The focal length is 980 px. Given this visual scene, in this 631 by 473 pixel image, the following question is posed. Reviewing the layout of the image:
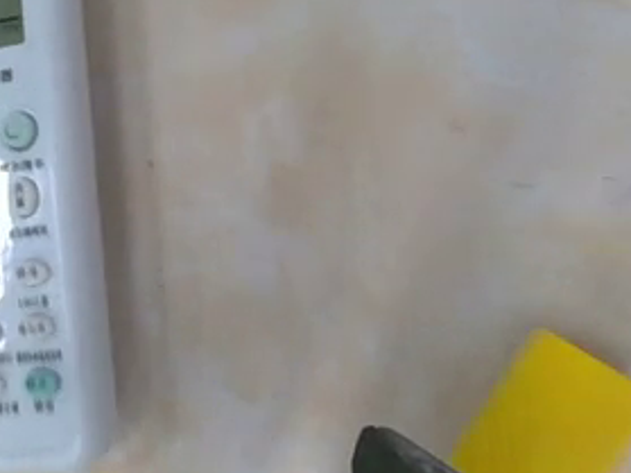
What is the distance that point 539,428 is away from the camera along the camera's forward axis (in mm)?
188

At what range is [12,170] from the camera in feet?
0.657

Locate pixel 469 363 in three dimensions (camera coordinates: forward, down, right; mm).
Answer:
(206, 26, 30)

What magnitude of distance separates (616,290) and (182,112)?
96mm

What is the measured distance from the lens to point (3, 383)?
199 millimetres

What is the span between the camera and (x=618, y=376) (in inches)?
7.32

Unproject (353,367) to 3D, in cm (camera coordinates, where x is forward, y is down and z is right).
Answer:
(20.9, 2.8, 0.7)

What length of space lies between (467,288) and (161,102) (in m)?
0.077

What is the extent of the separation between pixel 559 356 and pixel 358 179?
0.054 m

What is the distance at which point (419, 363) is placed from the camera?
20.7cm

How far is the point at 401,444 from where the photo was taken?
0.448 feet

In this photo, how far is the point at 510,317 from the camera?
0.205 m

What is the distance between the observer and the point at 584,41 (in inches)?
8.07

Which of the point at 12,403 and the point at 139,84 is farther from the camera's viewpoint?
the point at 139,84

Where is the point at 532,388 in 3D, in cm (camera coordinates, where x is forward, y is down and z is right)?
(18.9, 2.8, 3.9)

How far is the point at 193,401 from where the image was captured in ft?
0.704

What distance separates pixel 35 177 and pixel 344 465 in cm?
8.9

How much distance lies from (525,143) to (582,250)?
0.024 meters

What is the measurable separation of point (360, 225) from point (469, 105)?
1.26 inches
